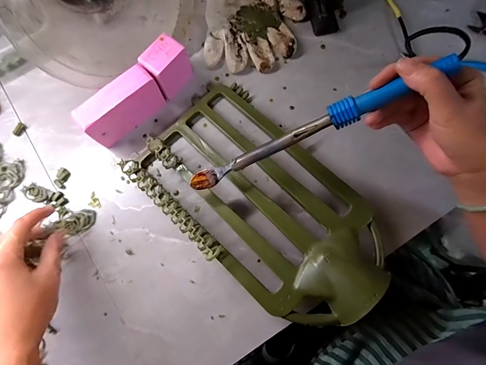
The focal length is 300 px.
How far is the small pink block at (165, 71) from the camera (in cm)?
41.8
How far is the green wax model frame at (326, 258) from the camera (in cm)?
37.4
